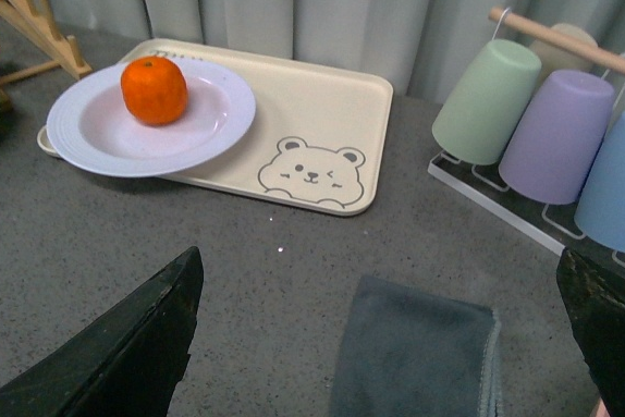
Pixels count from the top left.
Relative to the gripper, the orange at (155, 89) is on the left.
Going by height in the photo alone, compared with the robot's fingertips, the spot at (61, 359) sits lower.
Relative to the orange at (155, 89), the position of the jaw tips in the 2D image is lower.
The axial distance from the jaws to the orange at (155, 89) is 0.38 metres.
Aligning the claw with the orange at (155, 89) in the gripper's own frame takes 0.21 metres left and 0.10 metres down.
